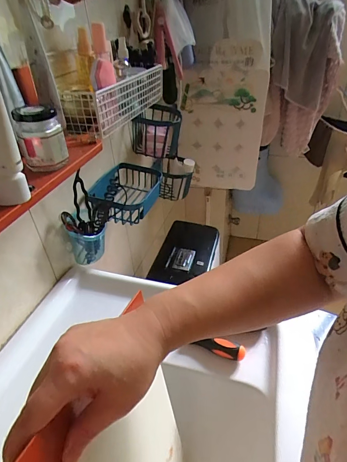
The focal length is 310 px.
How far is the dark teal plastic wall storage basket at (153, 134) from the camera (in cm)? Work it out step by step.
Edge pixels: (156, 103), (156, 158)
True span ≈ 15.3 cm
Span in the image = 158 - 103 = 55 px
Distance = focal length × true span / span in the image = 310 × 15.3 / 55 = 86.2 cm
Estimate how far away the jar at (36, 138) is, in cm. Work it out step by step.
Edge pixels: (32, 106), (48, 172)
True span ≈ 8.2 cm
Span in the image = √((48 - 32)² + (172 - 106)²) = 68 px
Distance = focal length × true span / span in the image = 310 × 8.2 / 68 = 37.4 cm
